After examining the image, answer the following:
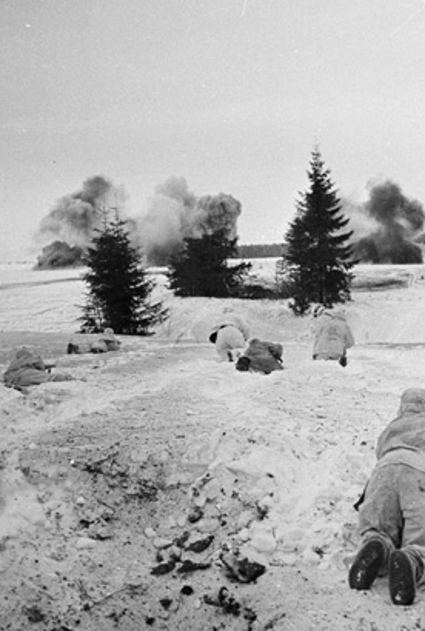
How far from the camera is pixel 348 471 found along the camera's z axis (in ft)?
14.2

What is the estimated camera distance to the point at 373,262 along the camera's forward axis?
1135 inches

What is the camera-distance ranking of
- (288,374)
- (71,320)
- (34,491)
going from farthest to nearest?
(71,320) → (288,374) → (34,491)

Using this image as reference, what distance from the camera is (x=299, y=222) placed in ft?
69.0

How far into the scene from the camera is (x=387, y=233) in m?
30.3

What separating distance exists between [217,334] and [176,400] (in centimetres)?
370

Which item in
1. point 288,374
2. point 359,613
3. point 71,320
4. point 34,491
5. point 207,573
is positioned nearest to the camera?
point 359,613

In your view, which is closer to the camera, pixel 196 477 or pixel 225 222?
pixel 196 477

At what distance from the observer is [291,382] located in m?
6.86

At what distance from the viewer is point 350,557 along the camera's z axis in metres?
3.29

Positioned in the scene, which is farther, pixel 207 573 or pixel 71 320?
pixel 71 320

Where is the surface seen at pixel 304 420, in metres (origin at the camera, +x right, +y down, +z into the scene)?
(0.85, 0.98, 5.32)

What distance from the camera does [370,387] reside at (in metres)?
6.80

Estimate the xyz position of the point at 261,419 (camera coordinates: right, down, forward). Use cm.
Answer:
(45, 95, 530)

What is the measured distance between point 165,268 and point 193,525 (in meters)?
17.8

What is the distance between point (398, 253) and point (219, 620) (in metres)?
28.6

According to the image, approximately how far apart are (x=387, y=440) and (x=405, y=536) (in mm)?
842

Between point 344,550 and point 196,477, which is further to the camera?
point 196,477

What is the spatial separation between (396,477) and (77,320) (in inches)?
553

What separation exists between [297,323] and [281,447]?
1312 cm

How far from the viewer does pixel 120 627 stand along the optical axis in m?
2.94

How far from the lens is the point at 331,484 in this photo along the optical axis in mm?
4190

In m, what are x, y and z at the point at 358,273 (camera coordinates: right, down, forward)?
(5.81, -1.69, 23.00)
